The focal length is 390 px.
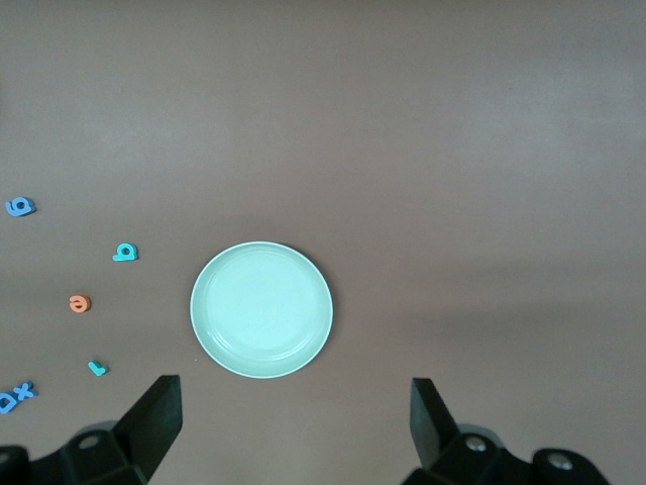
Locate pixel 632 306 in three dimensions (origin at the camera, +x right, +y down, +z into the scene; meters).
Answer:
(0.448, 0.091, 0.564)

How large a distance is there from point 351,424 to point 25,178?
23.40 inches

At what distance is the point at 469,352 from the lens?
0.577m

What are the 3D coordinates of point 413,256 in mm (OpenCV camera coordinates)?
(125, 17, 556)

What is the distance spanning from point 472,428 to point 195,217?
0.518 metres

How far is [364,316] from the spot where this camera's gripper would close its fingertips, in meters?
0.415

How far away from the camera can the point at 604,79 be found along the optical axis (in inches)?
20.39

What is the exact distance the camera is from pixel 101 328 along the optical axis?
578 millimetres

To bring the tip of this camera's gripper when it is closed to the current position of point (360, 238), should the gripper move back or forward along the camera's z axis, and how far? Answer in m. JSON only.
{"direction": "forward", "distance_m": 0.390}

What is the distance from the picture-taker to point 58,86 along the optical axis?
0.526 m

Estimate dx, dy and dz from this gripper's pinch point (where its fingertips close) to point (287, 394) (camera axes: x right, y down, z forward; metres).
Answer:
(-0.047, 0.168, 0.426)

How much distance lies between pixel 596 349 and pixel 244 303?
0.523 metres

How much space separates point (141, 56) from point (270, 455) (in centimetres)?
60.9

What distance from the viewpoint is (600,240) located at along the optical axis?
55.1cm

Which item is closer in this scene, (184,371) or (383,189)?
(383,189)

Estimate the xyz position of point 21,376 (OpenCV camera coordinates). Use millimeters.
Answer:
(-463, 202, 590)

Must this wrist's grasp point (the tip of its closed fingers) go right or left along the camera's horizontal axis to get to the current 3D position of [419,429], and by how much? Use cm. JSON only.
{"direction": "right", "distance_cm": 4.4}

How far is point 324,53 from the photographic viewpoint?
51.6 centimetres

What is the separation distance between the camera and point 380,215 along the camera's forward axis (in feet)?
1.799

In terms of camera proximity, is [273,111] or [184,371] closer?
[273,111]

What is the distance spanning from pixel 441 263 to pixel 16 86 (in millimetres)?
634

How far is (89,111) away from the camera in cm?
53.0

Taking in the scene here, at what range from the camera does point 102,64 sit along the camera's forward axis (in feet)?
1.710

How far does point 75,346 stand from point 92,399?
8.9 cm

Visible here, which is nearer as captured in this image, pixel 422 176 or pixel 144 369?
pixel 422 176
